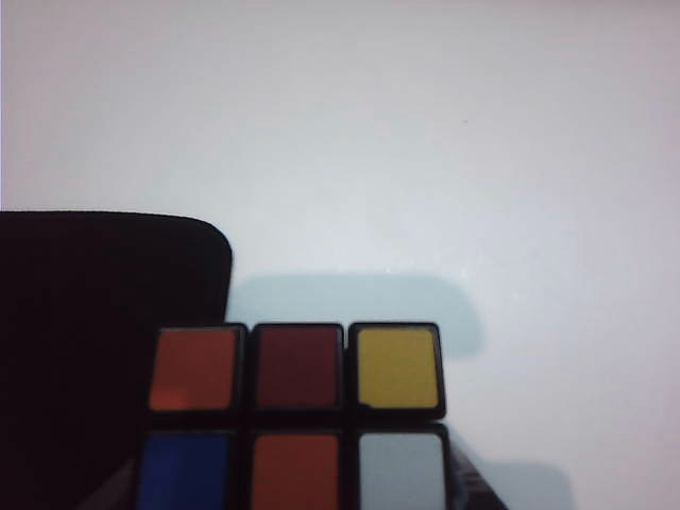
In this photo, of the surface at (63,241) and the surface at (174,79), the more distant one is the surface at (174,79).
Of the surface at (497,469) and the surface at (621,291), the lower depth value goes to the surface at (497,469).
The camera is separated from the surface at (183,215) by 169 mm.
The surface at (317,200) and the surface at (163,371) sit about 94 mm from each other.
